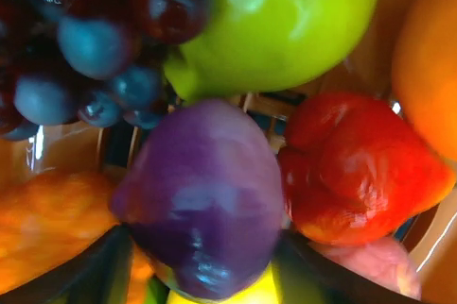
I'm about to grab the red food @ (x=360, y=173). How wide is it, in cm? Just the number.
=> 5.5
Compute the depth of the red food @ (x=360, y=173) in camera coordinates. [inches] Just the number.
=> 5.2
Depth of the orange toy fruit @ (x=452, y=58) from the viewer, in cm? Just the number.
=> 11.6
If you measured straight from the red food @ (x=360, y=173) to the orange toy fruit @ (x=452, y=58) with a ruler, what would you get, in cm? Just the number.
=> 4.5
